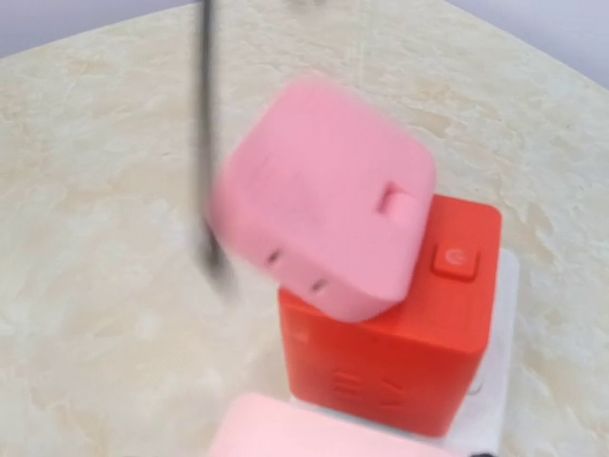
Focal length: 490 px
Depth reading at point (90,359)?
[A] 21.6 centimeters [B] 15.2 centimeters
A
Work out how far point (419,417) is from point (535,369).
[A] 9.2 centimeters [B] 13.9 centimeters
A
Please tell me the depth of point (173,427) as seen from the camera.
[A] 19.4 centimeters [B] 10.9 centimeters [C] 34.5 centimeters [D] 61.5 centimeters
A
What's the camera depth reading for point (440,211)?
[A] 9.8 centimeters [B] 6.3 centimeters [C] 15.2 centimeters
C
